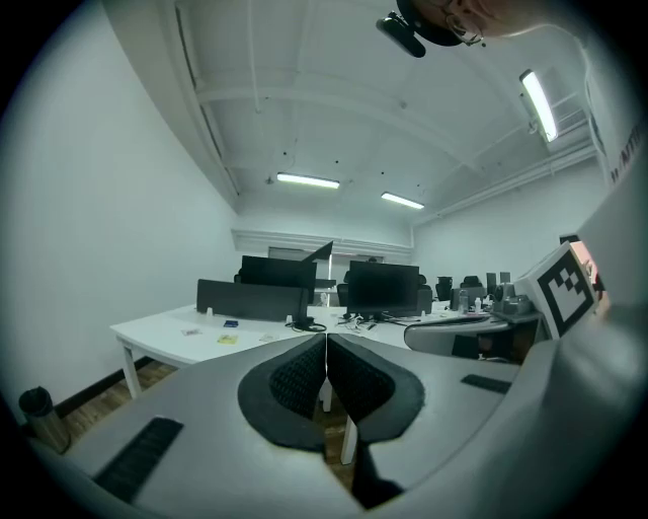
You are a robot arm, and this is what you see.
From the lens, the spot at x=216, y=202 is about 8.1ft away.
Of the spot at x=423, y=138 and the spot at x=313, y=208, the one farther from the camera is the spot at x=313, y=208.
Between the spot at x=269, y=307 and the spot at x=225, y=179, the distance is 11.2ft.
The camera sees the spot at x=269, y=307 at a depth of 3.3ft.
Comparing the spot at x=322, y=198 and the spot at x=225, y=179, the more distant object is the spot at x=322, y=198.
The spot at x=392, y=261 lies at roughly 14.0ft from the camera.
